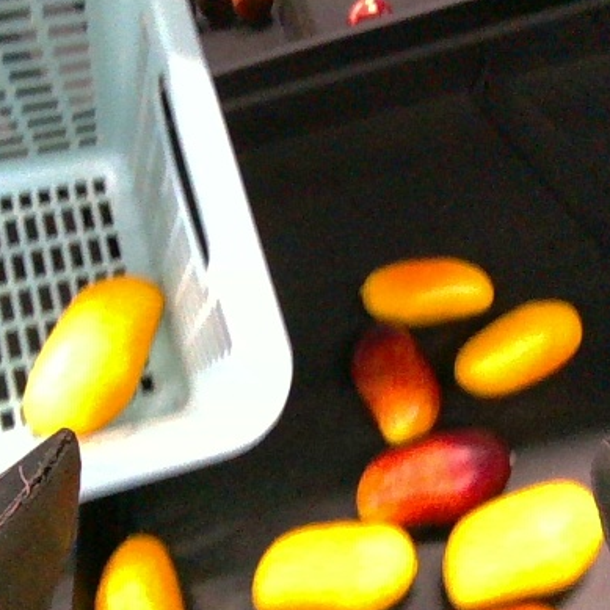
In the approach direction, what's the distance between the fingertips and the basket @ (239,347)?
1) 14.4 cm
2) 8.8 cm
1) 14.4 cm
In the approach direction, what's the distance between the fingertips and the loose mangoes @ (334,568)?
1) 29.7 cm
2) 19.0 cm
2) 19.0 cm
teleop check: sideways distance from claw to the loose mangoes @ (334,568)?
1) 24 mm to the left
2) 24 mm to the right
2) 24 mm to the right
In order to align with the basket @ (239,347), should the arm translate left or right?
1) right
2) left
2) left
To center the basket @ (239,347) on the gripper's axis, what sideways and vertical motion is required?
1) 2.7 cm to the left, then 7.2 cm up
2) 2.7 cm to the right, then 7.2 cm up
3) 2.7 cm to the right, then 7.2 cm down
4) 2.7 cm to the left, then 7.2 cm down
4) 2.7 cm to the left, then 7.2 cm down
